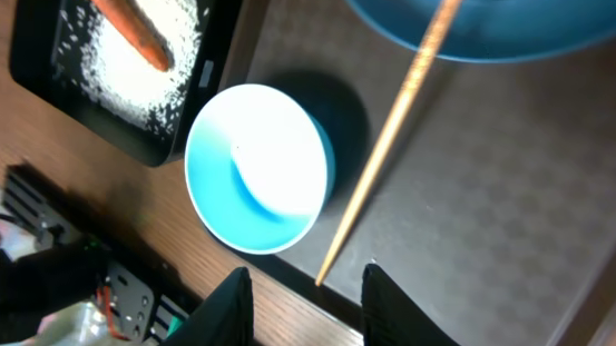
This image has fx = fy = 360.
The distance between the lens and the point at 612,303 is 21 cm.
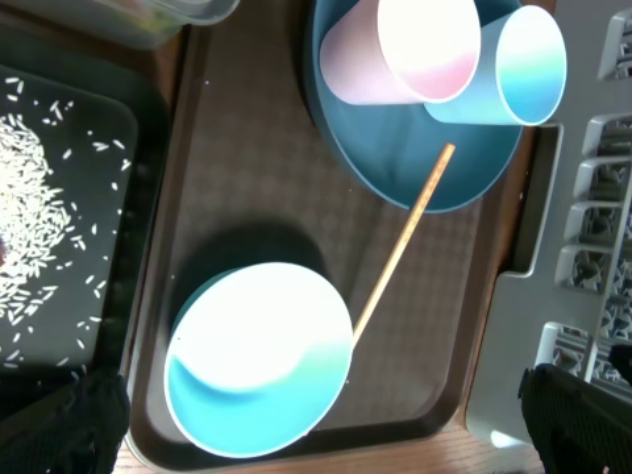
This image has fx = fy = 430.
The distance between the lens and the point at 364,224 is 33 cm.
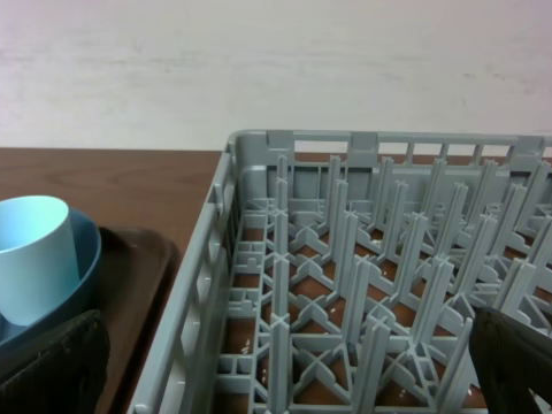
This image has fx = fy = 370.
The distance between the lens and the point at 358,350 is 27 cm.
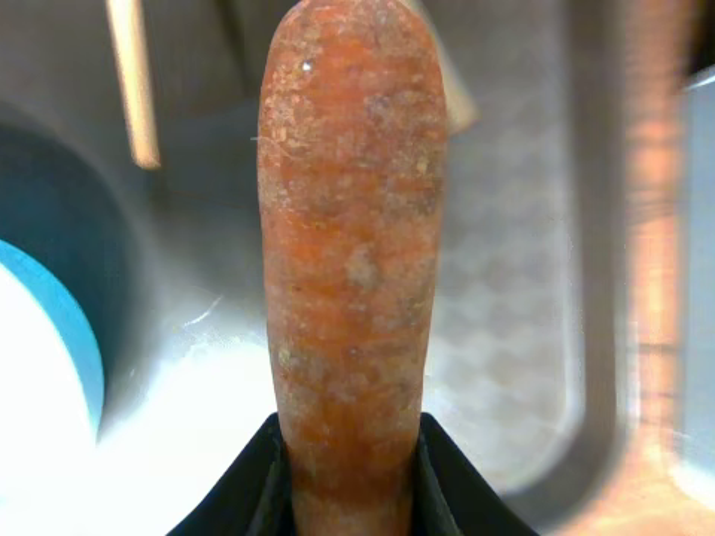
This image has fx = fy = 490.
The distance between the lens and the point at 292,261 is 6 cm.
